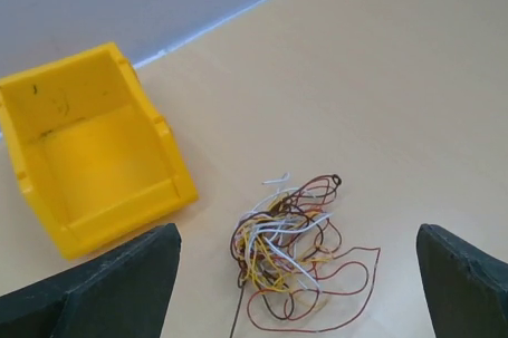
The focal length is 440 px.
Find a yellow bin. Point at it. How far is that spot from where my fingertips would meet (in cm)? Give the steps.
Where the fingertips would meet: at (297, 232), depth ≈ 14.9 cm
Yellow bin: at (96, 161), depth ≈ 44.2 cm
Ahead = object depth − fingertip depth = 44.2 − 14.9 = 29.3 cm
Right of the fingertips ≈ -21.6 cm
Down from the fingertips ≈ -4.0 cm
Straight-line distance = √(ahead² + right² + down²) = √(29.3² + (-21.6)² + (-4.0)²) = 36.6 cm
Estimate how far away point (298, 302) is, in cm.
37.1
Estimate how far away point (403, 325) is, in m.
0.362
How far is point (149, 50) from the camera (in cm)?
53.4
